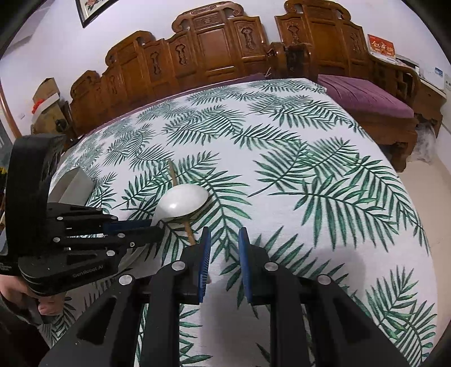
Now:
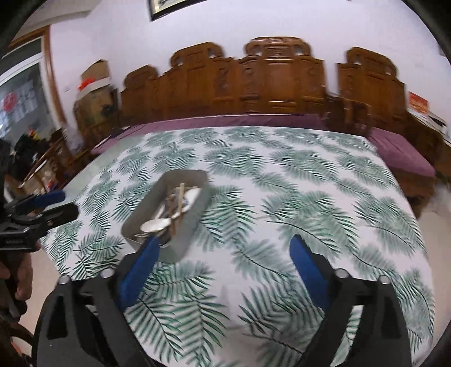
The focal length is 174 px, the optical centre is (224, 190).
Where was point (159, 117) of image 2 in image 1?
[106, 118]
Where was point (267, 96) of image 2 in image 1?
[202, 68]
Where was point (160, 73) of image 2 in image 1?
[100, 75]
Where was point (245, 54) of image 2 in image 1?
[174, 32]
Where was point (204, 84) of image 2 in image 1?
[140, 73]
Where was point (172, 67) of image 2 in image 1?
[108, 66]
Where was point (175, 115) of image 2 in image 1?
[120, 112]
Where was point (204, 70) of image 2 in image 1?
[137, 59]
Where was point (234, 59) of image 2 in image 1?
[164, 40]
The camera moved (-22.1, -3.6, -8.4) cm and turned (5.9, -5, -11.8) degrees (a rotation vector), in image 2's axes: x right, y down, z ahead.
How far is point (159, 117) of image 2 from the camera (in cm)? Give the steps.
In image 1: (106, 118)
Lens distortion: too large to triangulate
Depth ≈ 155.7 cm
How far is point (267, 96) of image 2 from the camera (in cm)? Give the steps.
In image 1: (202, 68)
Lens distortion: too large to triangulate
Depth ≈ 116.2 cm
